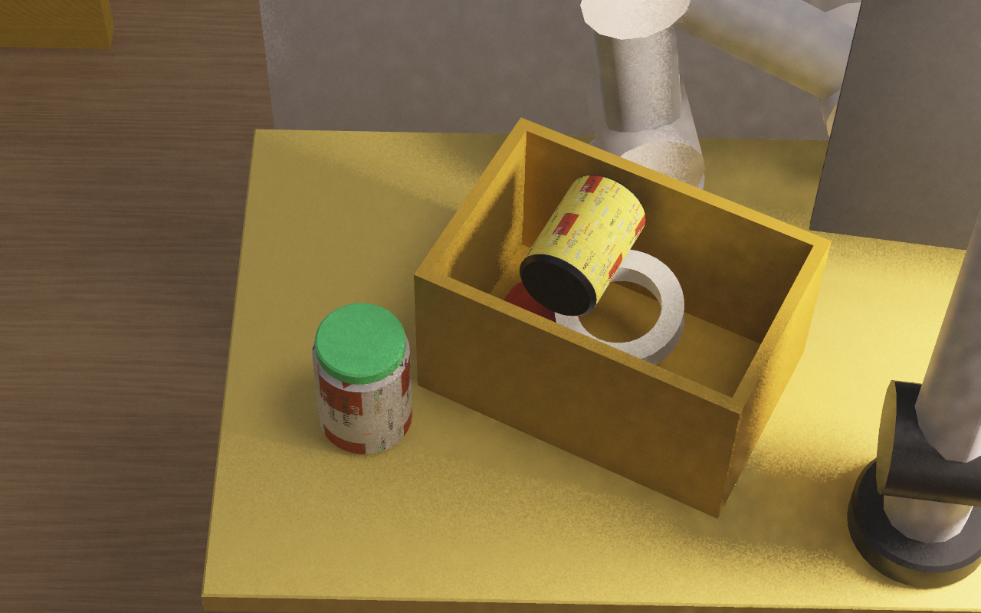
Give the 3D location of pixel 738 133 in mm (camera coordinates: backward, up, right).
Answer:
(-2235, 198, 284)

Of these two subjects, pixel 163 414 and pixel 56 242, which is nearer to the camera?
pixel 163 414

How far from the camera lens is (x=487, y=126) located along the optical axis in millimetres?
2231

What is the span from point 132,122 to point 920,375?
163.1cm

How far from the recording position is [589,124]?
7.304 ft

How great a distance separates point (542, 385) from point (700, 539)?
0.19 meters

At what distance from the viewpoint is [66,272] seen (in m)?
2.90

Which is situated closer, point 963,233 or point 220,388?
point 963,233

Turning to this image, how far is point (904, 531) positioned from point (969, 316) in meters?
0.30

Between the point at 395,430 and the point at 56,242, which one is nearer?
the point at 395,430

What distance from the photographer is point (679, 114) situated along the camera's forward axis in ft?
5.92

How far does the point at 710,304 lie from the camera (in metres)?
1.81

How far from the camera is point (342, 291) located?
1851 millimetres

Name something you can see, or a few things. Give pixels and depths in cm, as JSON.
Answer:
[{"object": "jar", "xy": [362, 378], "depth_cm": 164.7}]

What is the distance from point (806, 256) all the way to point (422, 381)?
0.37 m

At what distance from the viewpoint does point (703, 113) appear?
220.8 cm

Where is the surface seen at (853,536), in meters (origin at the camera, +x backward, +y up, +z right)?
(-1.691, -0.200, 0.315)

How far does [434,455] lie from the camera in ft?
5.73
